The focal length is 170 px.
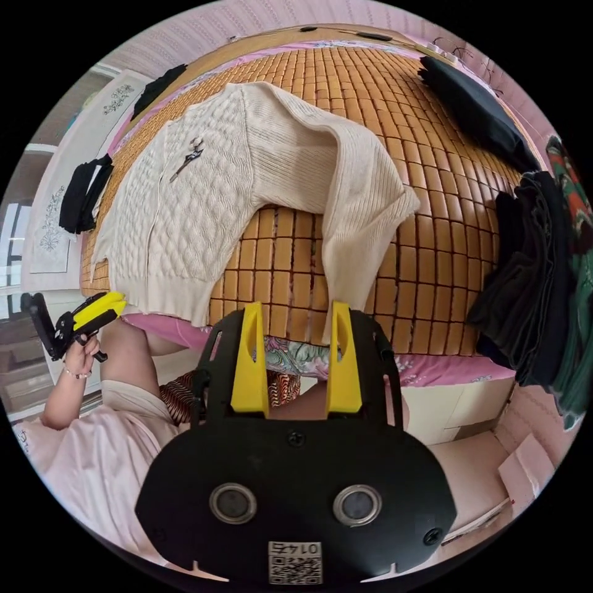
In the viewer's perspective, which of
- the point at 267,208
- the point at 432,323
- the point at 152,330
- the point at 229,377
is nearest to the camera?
the point at 229,377

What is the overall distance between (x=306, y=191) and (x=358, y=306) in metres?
0.14

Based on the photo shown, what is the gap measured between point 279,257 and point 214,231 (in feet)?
0.33

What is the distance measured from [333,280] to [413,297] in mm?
91

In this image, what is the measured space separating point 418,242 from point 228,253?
22.2cm

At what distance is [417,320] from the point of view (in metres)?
0.16

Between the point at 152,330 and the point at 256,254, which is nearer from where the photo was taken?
the point at 256,254

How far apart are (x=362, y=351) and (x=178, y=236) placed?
0.946 feet

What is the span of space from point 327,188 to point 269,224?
8.1cm

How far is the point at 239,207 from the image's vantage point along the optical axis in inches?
7.29

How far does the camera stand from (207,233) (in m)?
0.20

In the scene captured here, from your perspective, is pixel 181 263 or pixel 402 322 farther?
pixel 181 263

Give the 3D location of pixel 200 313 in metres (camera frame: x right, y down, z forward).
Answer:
(-0.131, 0.013, 0.213)

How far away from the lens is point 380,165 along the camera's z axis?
13.5 centimetres

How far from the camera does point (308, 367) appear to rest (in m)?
0.21

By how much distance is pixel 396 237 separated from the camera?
0.16 meters

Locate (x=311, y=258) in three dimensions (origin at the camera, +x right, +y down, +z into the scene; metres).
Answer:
(0.015, -0.049, 0.186)

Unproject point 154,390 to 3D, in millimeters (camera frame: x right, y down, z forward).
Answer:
(-363, 220, 315)

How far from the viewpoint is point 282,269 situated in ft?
0.64

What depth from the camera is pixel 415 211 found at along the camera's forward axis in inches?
5.98

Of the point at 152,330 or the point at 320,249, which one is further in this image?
the point at 152,330

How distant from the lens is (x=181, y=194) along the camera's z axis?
0.715 feet

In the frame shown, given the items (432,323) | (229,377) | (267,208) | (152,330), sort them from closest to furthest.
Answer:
(229,377) → (432,323) → (267,208) → (152,330)
